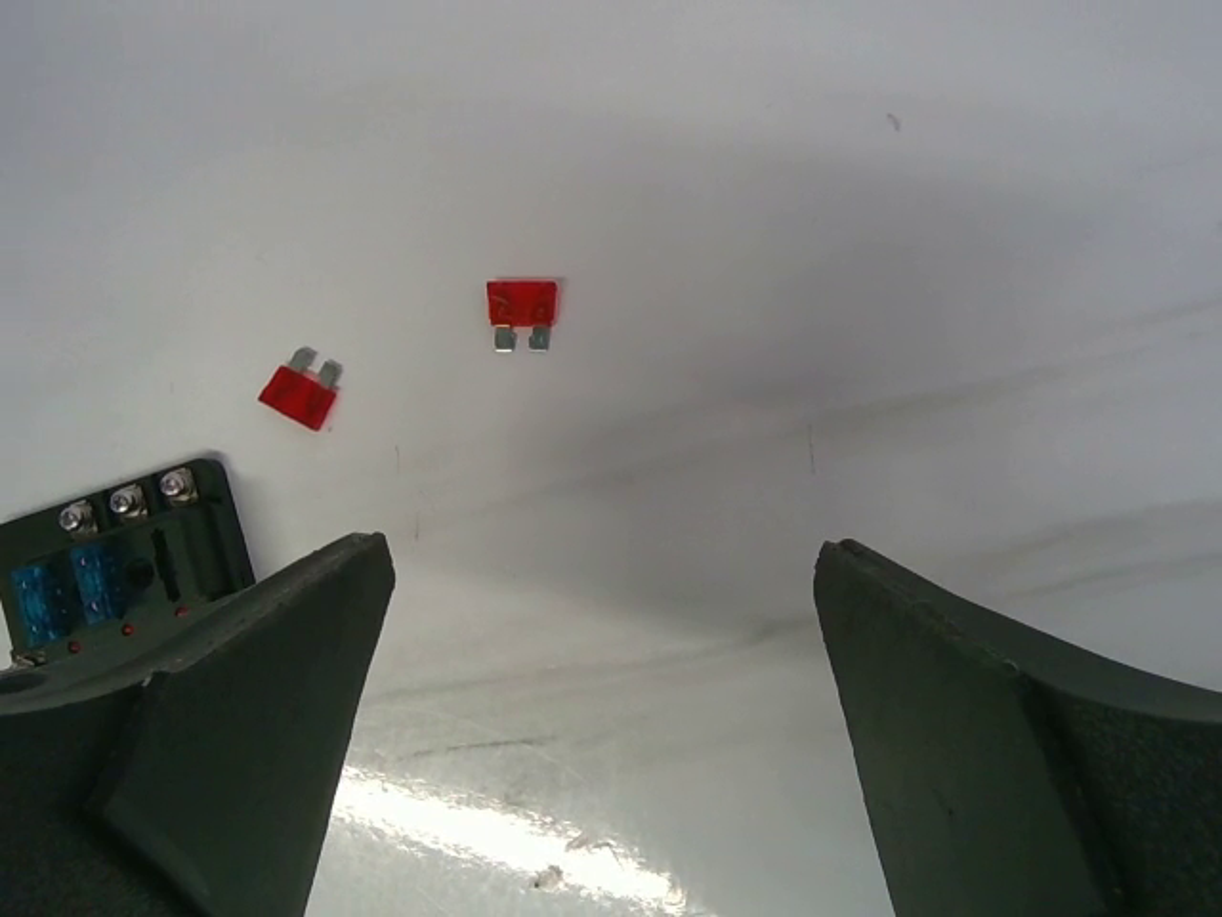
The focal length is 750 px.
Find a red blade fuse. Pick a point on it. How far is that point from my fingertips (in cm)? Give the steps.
Where the fingertips would meet: at (587, 554), depth ~ 14.9 cm
Red blade fuse: at (520, 304), depth ~ 20.5 cm
Forward = object depth - fingertip depth = 20.5 - 14.9 = 5.6 cm
Right of the fingertips ~ -2.1 cm
Down from the fingertips ~ -6.1 cm
Distance = sqrt(forward**2 + right**2 + down**2) = sqrt(5.6**2 + (-2.1)**2 + (-6.1)**2) = 8.5 cm
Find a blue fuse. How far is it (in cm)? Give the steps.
Location: (41, 597)
Edges: (32, 566), (50, 640)
Span in the image = sqrt((50 - 32)**2 + (640 - 566)**2) = 76 px
Actual span ~ 1.9 cm
Depth = focal length * actual span / span in the image = 750 * 1.9 / 76 = 18.8 cm
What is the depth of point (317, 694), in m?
0.11
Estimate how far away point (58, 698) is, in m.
0.07
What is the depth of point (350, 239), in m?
0.21
